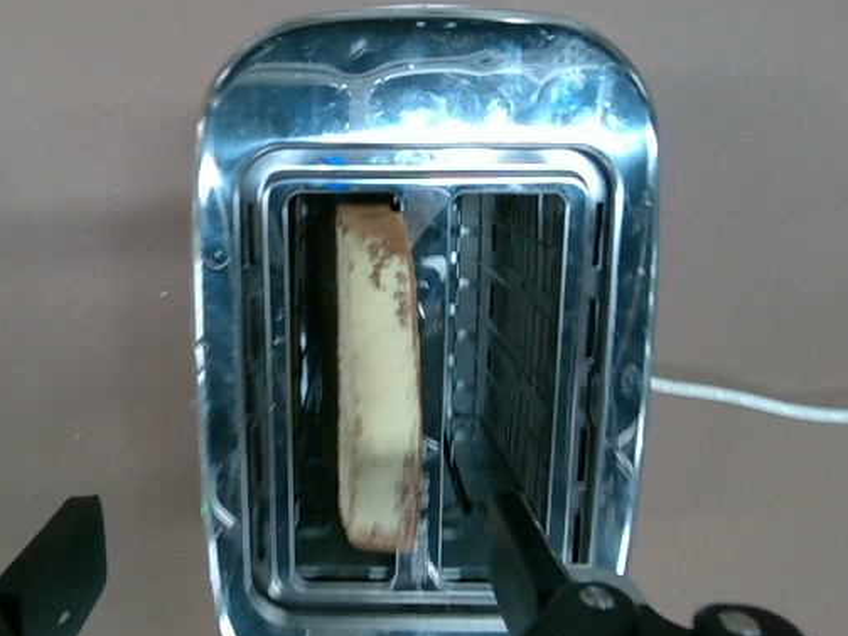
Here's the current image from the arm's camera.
With the gripper as reference, the toast seen at (x=378, y=366) sits to the right.
On the wrist cam picture, the toast seen at (x=378, y=366) is away from where the fingers aim, vertically, by 3.1 centimeters up.
Depth-wise, along the approach, the toast seen at (x=378, y=366) lies in front of the fingers by 1.6 centimeters.
